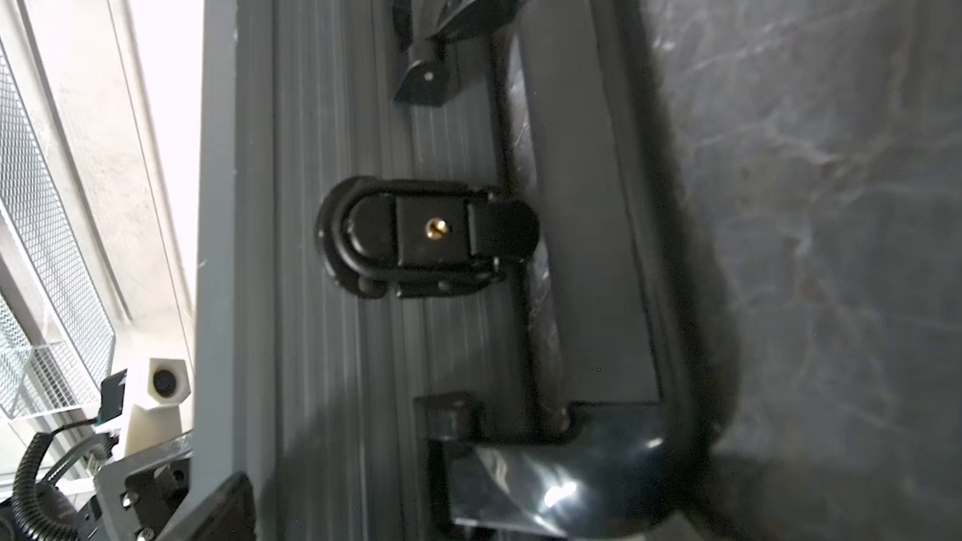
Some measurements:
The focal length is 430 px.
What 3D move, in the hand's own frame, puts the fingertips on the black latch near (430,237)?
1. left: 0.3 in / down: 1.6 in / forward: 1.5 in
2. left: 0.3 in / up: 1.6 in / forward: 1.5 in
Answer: 2. left: 0.3 in / up: 1.6 in / forward: 1.5 in
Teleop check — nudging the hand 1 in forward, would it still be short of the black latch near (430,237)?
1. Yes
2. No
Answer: 1. Yes
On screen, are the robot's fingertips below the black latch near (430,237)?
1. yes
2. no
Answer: 1. yes
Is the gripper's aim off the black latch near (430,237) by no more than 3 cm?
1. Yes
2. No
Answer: 2. No
